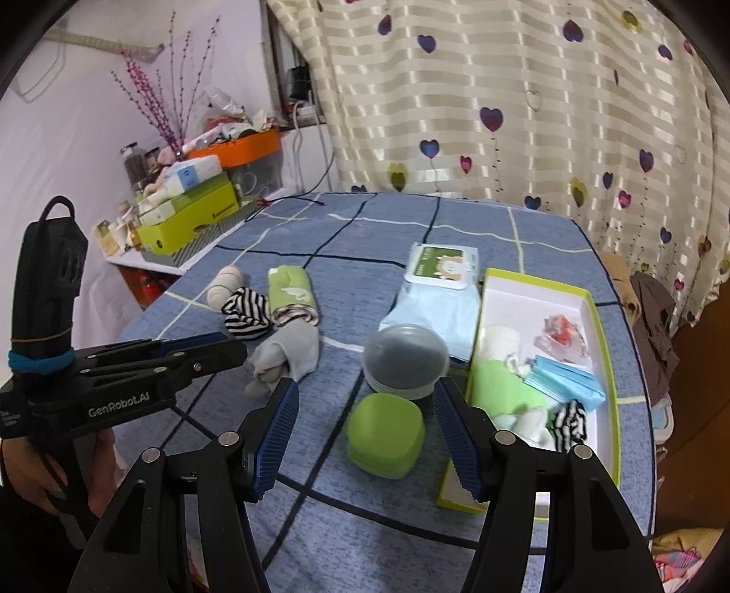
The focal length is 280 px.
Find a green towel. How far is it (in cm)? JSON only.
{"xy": [290, 289], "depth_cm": 34.7}
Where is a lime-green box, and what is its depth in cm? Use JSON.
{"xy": [173, 233], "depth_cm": 54.8}
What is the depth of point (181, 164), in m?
0.53
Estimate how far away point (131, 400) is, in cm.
8.6
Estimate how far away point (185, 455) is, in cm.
6.7
